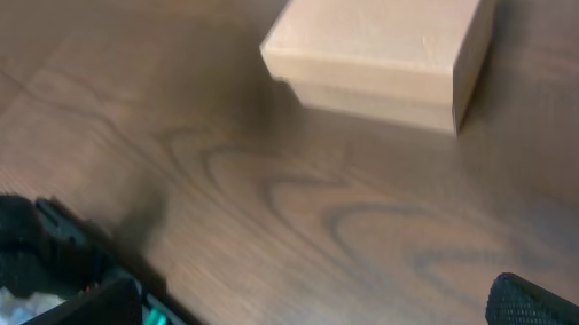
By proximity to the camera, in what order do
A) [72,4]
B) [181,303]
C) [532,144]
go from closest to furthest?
[532,144]
[181,303]
[72,4]

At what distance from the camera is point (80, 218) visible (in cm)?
55.7

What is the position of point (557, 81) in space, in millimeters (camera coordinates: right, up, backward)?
(264, 80, -350)

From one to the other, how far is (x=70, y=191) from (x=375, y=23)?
0.523m

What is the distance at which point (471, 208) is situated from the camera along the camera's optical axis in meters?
0.332

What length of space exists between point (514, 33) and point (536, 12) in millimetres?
36

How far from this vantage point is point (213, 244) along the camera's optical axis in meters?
0.437

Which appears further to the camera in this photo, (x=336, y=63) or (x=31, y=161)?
(x=31, y=161)

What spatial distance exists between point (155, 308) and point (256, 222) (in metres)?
0.139

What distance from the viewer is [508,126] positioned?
0.351 meters

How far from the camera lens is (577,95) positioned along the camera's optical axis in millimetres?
336

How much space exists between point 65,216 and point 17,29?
53.7 cm

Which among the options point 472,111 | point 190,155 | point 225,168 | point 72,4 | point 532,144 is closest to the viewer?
point 532,144

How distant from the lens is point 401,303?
12.66 inches

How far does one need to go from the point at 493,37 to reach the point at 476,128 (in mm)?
120

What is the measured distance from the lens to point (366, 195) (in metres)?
0.383

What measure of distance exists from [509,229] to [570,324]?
28.4cm

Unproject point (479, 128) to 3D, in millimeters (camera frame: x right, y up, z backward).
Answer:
(191, 34, -362)

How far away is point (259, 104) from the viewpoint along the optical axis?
508 mm

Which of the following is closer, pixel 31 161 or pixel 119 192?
pixel 119 192

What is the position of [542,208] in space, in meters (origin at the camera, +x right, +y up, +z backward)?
(0.219, -0.040, -0.306)

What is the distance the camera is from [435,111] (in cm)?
34.4

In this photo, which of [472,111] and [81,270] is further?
[81,270]
